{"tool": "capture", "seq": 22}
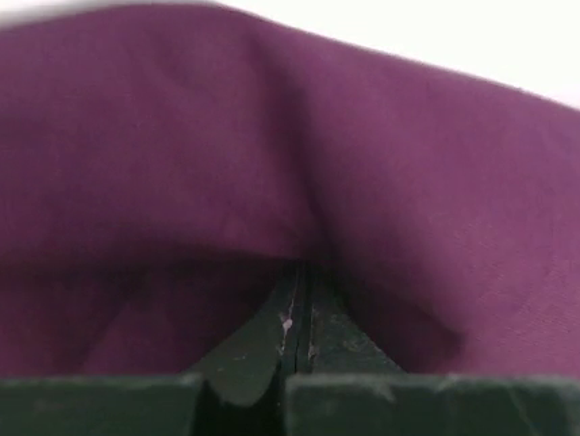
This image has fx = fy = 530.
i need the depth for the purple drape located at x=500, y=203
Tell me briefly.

It's roughly 0.13 m from the lens.

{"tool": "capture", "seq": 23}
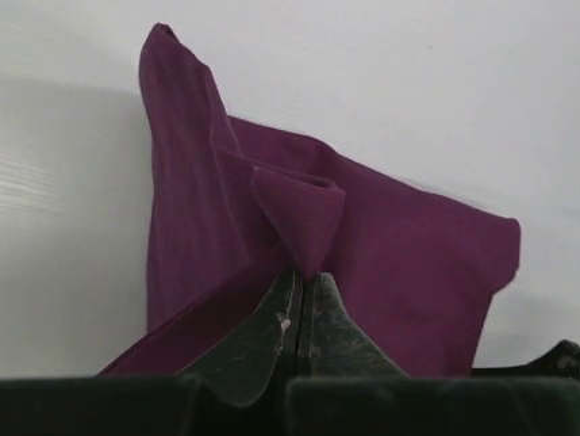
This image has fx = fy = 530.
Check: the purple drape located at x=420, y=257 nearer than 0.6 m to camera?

Yep.

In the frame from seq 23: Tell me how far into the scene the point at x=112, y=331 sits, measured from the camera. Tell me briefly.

It's 0.38 m away.

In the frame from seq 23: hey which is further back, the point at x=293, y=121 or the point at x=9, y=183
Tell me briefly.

The point at x=293, y=121 lies farther out.

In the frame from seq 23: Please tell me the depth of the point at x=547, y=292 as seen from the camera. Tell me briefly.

0.57 m or so.

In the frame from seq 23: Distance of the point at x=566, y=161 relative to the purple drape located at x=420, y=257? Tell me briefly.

Roughly 0.25 m.

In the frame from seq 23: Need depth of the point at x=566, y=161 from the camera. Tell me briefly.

The point at x=566, y=161 sits about 0.59 m away.

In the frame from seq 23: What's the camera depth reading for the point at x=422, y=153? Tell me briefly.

The depth is 0.50 m.

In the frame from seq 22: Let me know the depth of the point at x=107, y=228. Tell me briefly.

0.11 m or so.

